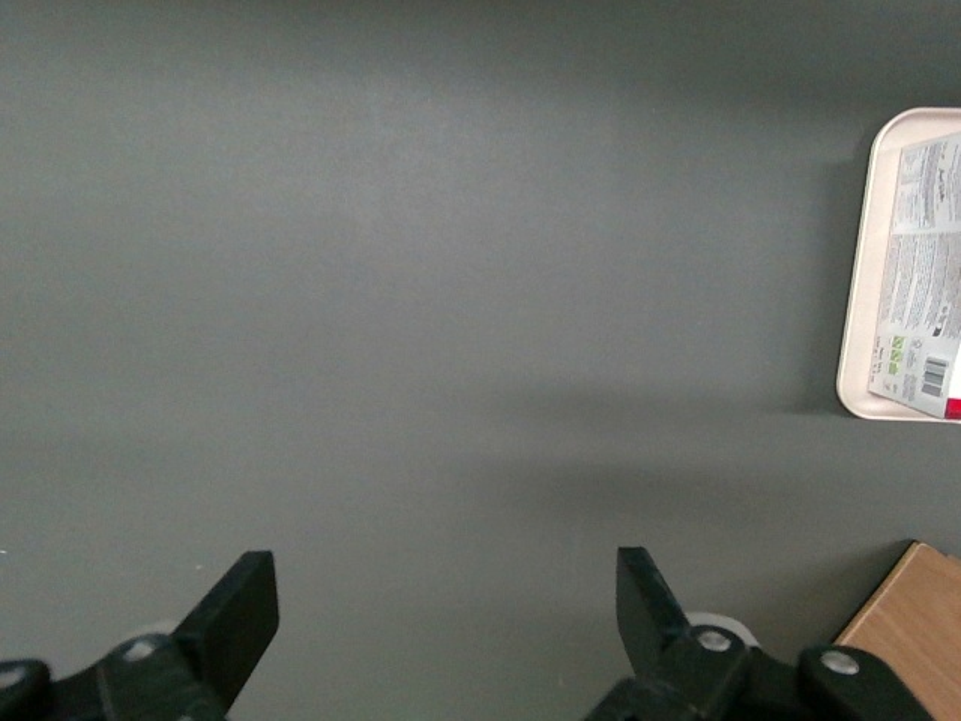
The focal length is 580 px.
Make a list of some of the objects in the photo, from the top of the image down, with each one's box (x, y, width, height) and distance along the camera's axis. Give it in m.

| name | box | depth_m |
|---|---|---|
| white plastic tray | [836, 108, 125, 316] | 0.488 |
| brown wooden board | [836, 542, 125, 179] | 0.516 |

